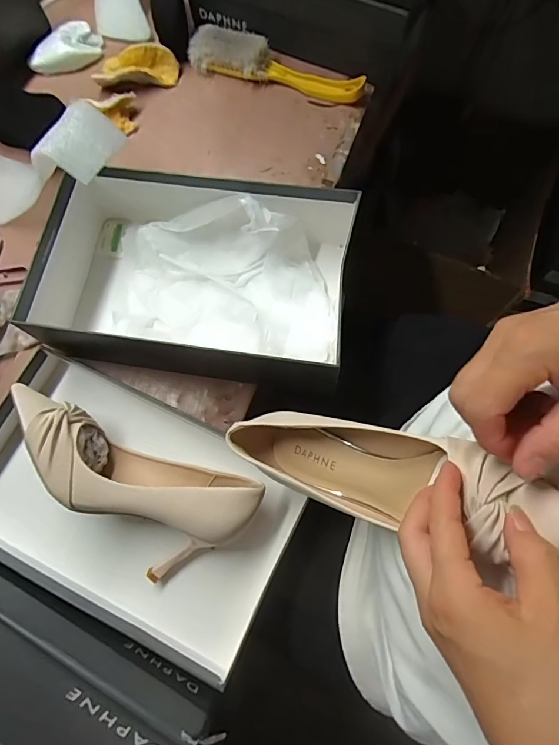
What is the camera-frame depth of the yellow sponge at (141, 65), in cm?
57.4
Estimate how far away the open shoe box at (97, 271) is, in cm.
46.8
